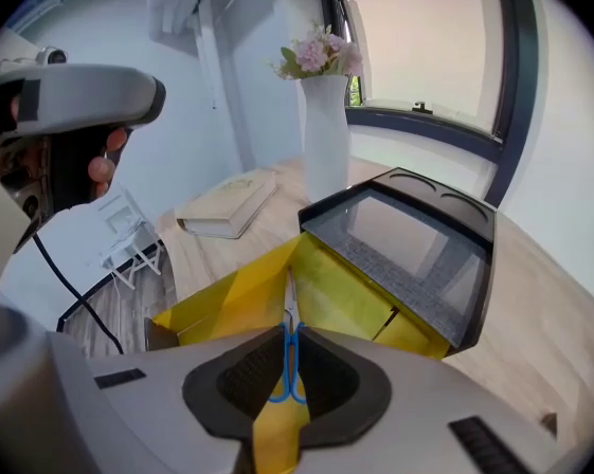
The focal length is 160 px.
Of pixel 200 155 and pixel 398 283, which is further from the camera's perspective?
pixel 200 155

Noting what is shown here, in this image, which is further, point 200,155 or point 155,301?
point 200,155

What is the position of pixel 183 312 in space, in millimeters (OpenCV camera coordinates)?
(-130, 86, 148)

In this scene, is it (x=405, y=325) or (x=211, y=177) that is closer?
(x=405, y=325)

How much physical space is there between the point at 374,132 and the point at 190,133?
143.2 centimetres

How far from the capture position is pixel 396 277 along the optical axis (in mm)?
127

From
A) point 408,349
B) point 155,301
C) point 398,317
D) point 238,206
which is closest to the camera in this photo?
point 408,349

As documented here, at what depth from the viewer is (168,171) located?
3.819 feet

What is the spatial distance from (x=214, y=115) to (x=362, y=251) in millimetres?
1665

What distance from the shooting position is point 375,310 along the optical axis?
15.9 centimetres

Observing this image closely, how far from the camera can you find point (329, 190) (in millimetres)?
312

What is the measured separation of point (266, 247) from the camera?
265 millimetres

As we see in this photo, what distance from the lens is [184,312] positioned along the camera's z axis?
14.9 cm

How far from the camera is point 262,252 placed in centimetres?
25.7

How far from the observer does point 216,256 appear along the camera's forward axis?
0.856ft

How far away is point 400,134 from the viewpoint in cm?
69.3

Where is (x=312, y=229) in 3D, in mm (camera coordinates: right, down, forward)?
(19, -9, 188)

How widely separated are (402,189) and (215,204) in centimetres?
34.0

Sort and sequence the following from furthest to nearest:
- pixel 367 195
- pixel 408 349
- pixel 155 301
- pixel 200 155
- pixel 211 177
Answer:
pixel 211 177 → pixel 200 155 → pixel 155 301 → pixel 367 195 → pixel 408 349

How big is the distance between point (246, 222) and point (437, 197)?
1.096ft

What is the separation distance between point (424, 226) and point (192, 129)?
1.688 metres

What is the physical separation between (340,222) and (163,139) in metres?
1.665

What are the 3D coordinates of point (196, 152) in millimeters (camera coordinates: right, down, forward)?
(-896, -775, 1218)
